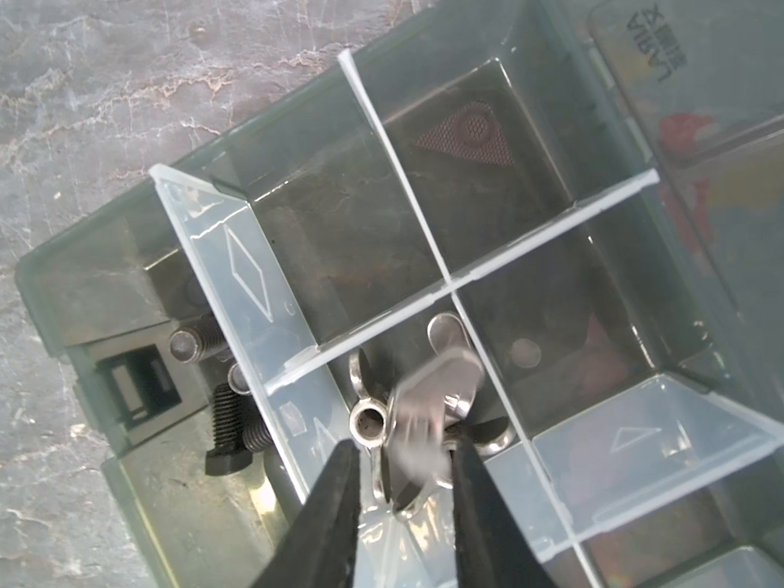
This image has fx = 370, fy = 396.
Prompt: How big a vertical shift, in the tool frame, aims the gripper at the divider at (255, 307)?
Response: up by 1.7 cm

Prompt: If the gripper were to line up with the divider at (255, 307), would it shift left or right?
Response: left

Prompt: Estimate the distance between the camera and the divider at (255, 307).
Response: 12.5 cm

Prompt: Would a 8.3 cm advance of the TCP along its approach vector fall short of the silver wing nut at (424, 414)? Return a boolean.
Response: false

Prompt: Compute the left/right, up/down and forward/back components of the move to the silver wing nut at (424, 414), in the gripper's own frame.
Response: right by 0.8 cm, down by 2.2 cm, forward by 3.5 cm

